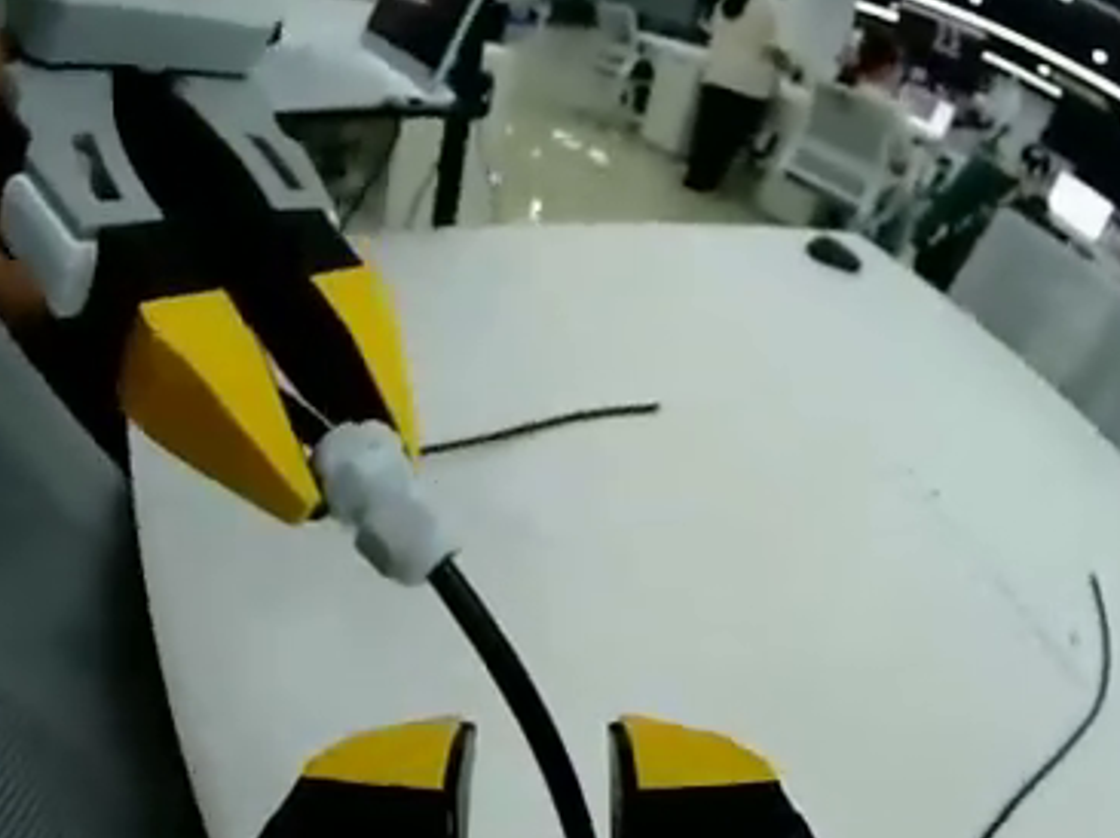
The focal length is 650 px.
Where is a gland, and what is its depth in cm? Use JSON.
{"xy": [380, 503], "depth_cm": 11.8}
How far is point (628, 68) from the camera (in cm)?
421.2
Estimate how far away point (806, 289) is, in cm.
80.3
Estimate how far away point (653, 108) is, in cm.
405.2
